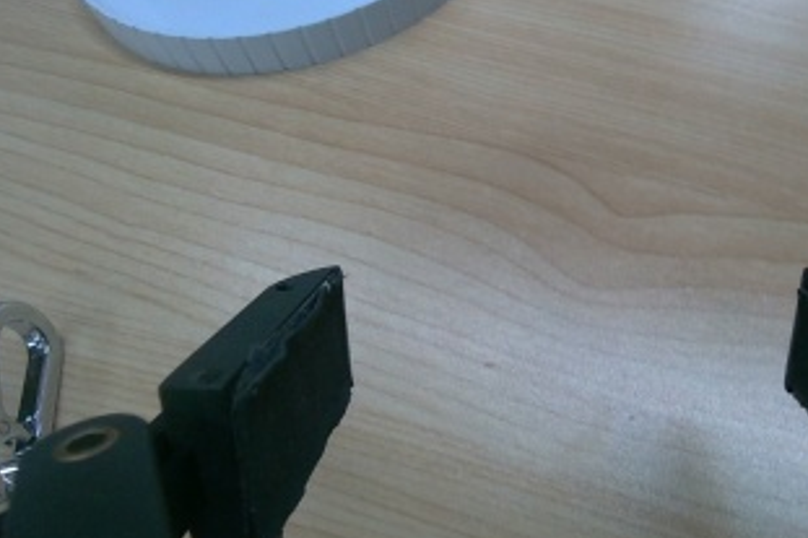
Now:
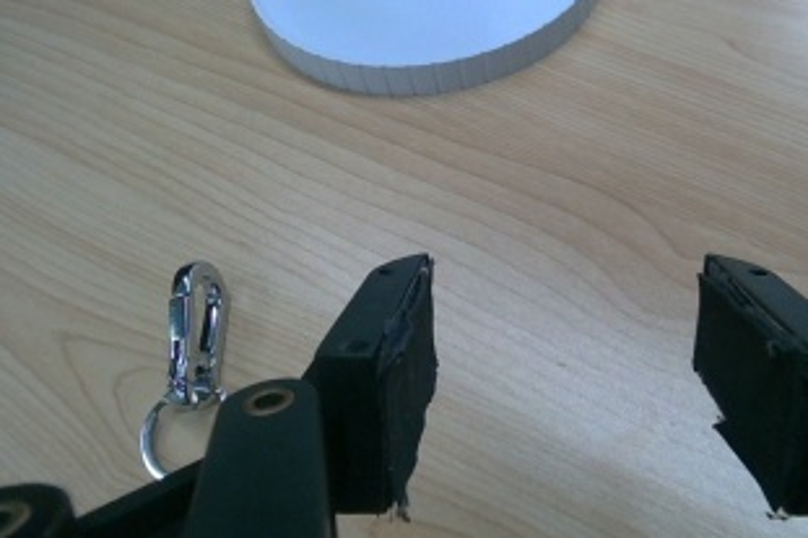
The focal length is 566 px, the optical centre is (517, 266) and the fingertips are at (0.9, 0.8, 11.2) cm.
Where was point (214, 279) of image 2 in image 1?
[33, 322]
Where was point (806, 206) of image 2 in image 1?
[752, 140]
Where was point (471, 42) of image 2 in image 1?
out of view
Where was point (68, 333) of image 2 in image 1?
out of view
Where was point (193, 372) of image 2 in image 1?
[2, 450]
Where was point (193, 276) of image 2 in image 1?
out of view
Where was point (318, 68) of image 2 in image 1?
[162, 50]
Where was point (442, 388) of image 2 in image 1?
[348, 414]
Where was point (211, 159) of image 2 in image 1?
[35, 174]
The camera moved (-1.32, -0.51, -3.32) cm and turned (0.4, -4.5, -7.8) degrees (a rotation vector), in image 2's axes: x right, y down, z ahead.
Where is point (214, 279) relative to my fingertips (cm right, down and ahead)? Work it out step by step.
Match in image 1: (33, 322)
Lens distortion: small
With the camera's turn undone = (33, 322) rotated by (-0.4, 4.5, 7.8) degrees = (102, 263)
Parallax in x = 102 - 214 = -112 px
Pixels from centre = 102 - 517 = -415 px
Depth = (focal length * move right - pixels from centre * move ahead) / parallax = (566 * (-1.32) - (-415) * (-3.32)) / (-112) = (-747.12 - 1377.8) / (-112) = -2124.92 / (-112) = 19.0 cm
Right of the camera = (x - centre x) * depth / focal length = (214 - 517) * 19.0 / 566 = -10.2 cm
Down from the camera = (y - centre y) * depth / focal length = (279 - 266) * 19.0 / 566 = 0.4 cm
From the fingertips = (right, down, depth) - fingertips = (-10.2, 0.4, 19.0) - (0.9, 0.8, 11.2) = (-11.1, -0.4, 7.8) cm
Between the fingers? no
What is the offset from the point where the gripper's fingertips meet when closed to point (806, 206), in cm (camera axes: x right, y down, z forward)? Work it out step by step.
Match in image 1: (752, 140)
Lens distortion: small
With the camera's turn undone = (752, 140) rotated by (-0.4, 4.5, 7.8) degrees = (821, 177)
Parallax in y = 177 - 206 = -29 px
Pixels from centre = 177 - 266 = -89 px
Depth = (focal length * move down - pixels from centre * move ahead) / parallax = (566 * (-0.51) - (-89) * (-3.32)) / (-29) = (-288.66 - 295.48) / (-29) = -584.14 / (-29) = 20.1 cm
Right of the camera = (x - centre x) * depth / focal length = (806 - 517) * 20.1 / 566 = 10.3 cm
Down from the camera = (y - centre y) * depth / focal length = (206 - 266) * 20.1 / 566 = -2.1 cm
From the fingertips = (right, down, depth) - fingertips = (10.3, -2.1, 20.1) - (0.9, 0.8, 11.2) = (9.4, -2.9, 8.9) cm
Between the fingers? no
